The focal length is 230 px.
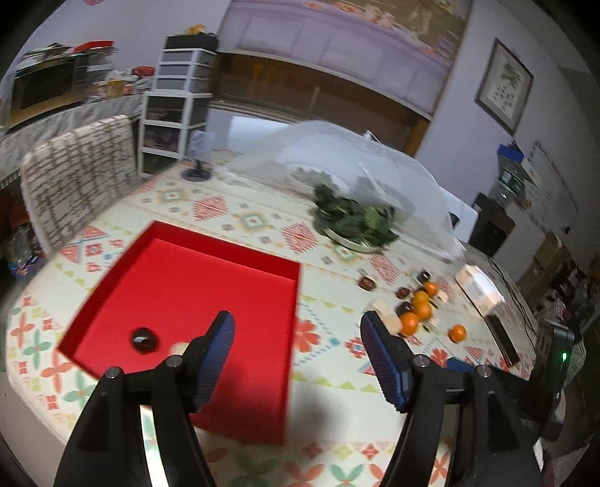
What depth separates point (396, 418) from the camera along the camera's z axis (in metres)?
0.206

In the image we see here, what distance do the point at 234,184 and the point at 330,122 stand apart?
3.926 feet

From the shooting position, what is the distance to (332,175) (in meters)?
0.622

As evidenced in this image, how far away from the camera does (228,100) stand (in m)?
1.337

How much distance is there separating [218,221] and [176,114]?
4.001 feet

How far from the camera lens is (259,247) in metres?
0.375

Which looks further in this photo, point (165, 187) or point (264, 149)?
point (264, 149)

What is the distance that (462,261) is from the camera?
63.7 cm

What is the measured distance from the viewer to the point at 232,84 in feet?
4.210

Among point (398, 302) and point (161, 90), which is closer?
point (398, 302)

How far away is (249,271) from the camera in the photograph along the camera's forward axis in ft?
1.059

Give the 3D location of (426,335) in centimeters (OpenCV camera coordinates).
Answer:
(21.7, 13.8, 33.1)

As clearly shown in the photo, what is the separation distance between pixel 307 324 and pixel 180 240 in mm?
215

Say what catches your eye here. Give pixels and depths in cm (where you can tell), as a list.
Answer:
- dark round fruit [144, 340]: 17.6 cm
- red tray [233, 262]: 32.2 cm
- chair [79, 172]
- small box [478, 287]: 43.8 cm
- clear mesh food cover [338, 157]

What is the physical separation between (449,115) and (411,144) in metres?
0.374

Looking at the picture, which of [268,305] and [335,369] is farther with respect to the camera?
[268,305]

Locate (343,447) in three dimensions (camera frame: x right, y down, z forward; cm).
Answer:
(4.6, 19.8, 17.0)

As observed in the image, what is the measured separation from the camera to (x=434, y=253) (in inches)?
21.82
